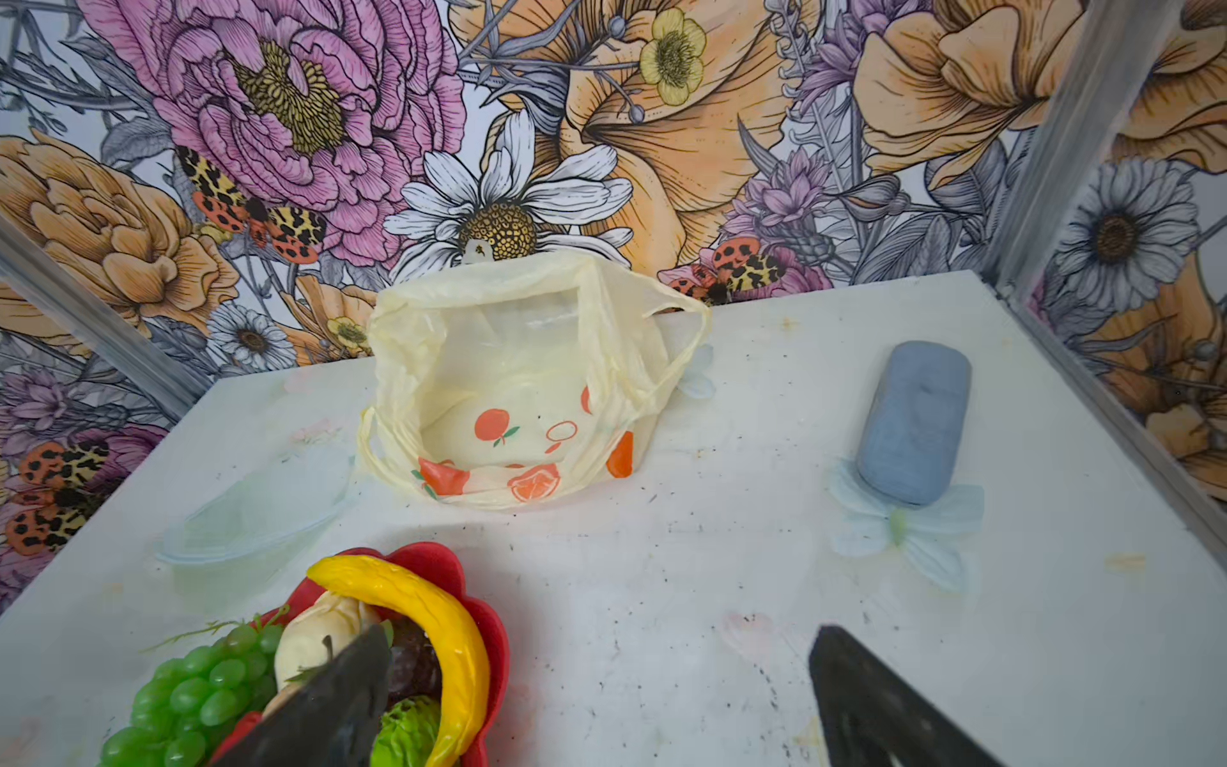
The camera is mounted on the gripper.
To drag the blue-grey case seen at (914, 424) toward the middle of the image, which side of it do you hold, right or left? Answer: left
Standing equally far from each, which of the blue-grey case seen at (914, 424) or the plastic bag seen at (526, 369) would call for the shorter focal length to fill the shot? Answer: the plastic bag
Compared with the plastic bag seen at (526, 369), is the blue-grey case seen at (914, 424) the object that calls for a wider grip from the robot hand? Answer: no
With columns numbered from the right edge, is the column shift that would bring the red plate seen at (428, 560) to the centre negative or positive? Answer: negative
